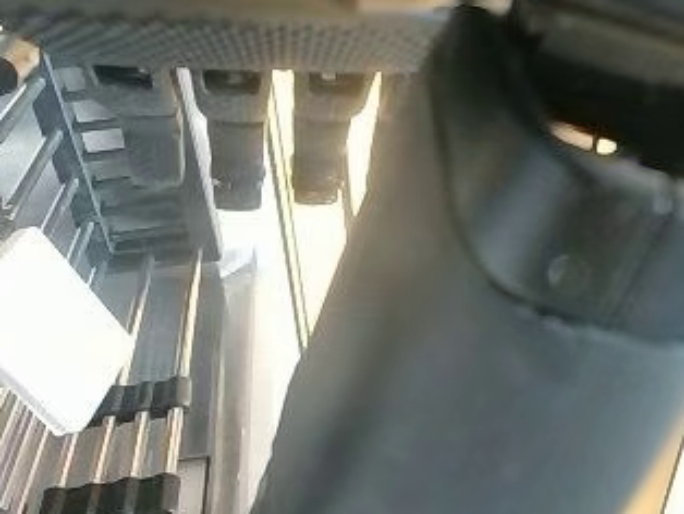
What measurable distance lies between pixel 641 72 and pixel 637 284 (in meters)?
0.018

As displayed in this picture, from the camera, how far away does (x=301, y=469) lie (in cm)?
7.8

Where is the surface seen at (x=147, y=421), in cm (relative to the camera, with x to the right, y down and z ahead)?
(-9.4, 8.0, 31.6)

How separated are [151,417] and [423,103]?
0.295 metres

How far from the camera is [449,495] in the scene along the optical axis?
6.8 centimetres

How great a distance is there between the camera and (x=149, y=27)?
0.069 metres

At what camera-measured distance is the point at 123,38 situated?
0.071 metres

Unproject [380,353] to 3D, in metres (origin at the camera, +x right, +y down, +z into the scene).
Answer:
(0.004, 0.010, 0.064)

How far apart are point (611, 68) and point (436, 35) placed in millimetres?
17

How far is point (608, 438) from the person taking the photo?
0.203 feet

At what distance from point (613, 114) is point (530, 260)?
0.016 m

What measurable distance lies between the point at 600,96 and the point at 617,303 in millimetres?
18

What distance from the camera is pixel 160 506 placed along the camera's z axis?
0.909 ft

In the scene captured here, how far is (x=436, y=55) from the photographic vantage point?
0.199 feet

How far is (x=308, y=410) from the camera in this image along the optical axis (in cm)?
7.6

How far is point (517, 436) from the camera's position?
2.45 inches

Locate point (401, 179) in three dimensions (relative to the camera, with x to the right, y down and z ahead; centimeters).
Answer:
(0.5, -0.7, 5.9)
